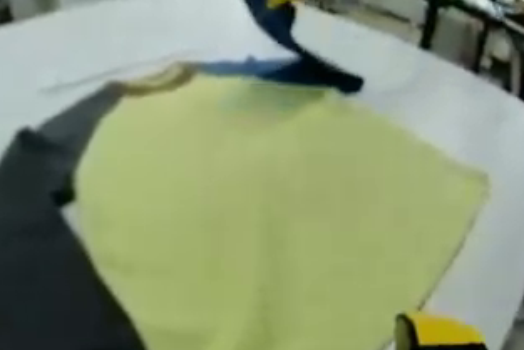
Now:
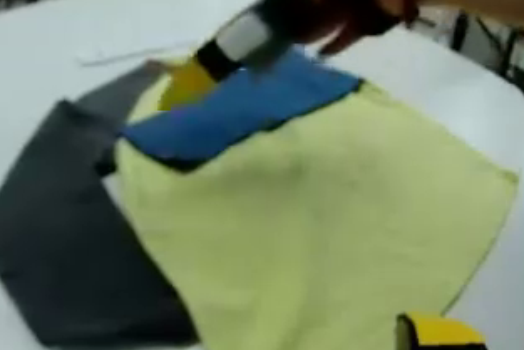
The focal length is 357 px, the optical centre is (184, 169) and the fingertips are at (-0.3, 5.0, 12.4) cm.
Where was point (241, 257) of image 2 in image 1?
[194, 279]
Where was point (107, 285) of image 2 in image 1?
[65, 313]
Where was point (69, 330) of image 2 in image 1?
out of view
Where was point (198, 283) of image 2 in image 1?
[151, 307]
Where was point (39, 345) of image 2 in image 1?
out of view
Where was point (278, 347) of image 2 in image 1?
out of view
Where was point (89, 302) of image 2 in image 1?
[49, 330]
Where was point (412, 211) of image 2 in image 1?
[375, 221]
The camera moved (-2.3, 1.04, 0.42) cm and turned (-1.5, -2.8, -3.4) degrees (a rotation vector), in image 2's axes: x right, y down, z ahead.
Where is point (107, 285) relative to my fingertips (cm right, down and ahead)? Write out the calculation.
In image 1: (65, 313)
Lens distortion: too large to triangulate
Depth ≈ 19.9 cm
Right of the camera ≈ -4.5 cm
Down from the camera ≈ 6.8 cm
Offset = (right, down, depth) - fingertips = (-4.5, 6.8, 19.9) - (-0.3, 5.0, 12.4) = (-4.2, 1.8, 7.5) cm
Between the fingers? no
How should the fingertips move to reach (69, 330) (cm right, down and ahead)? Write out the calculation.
In image 1: out of view, so can't triangulate
Depth ≈ 17.2 cm
Right of the camera ≈ -6.2 cm
Down from the camera ≈ 8.7 cm
Offset = (right, down, depth) - fingertips = (-6.2, 8.7, 17.2) - (-0.3, 5.0, 12.4) = (-5.9, 3.7, 4.8) cm
Between the fingers? no
